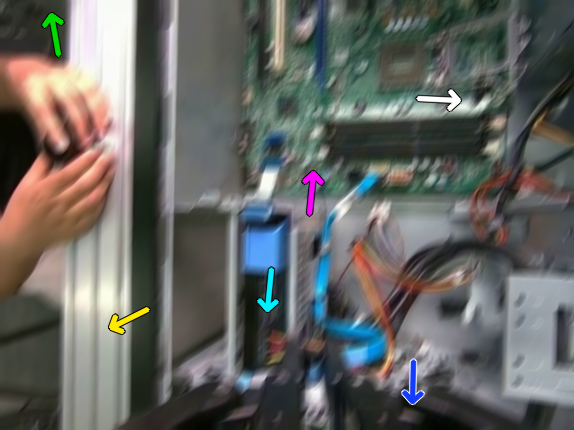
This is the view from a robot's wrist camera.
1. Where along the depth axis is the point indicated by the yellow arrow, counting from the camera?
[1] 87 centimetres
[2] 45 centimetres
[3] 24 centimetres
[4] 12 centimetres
2
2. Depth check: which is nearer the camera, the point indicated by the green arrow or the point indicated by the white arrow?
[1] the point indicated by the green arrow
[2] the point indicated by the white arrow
2
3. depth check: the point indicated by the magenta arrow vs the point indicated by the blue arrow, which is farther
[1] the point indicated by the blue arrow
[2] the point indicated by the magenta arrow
2
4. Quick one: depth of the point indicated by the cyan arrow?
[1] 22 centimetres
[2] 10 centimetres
1
